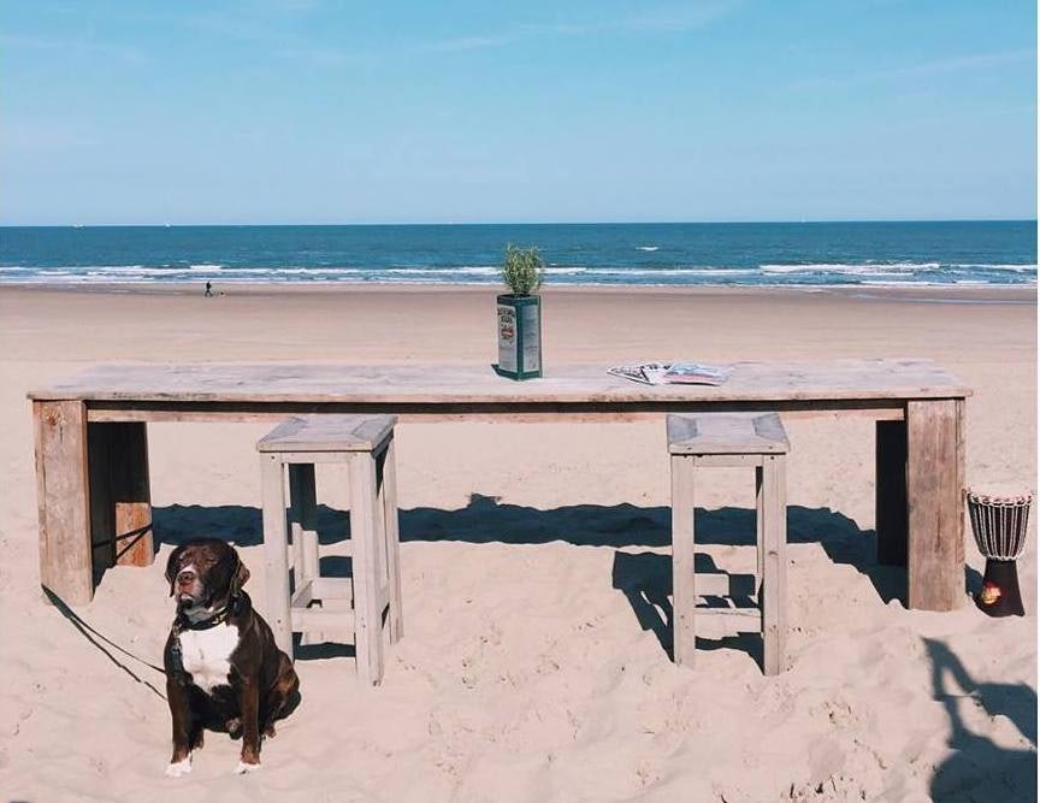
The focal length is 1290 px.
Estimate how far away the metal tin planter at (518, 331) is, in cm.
587.5
